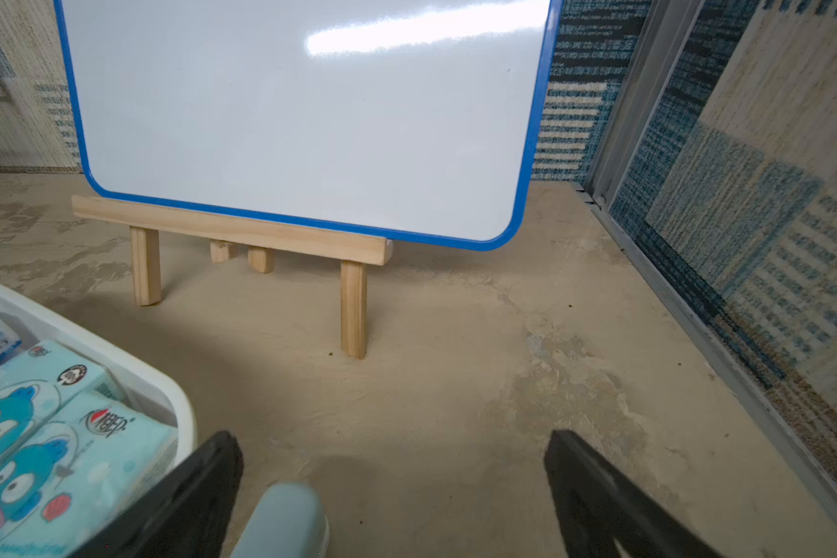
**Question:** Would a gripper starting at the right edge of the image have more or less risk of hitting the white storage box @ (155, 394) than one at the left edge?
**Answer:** less

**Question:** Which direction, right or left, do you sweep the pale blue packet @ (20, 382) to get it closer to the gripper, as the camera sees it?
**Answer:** right

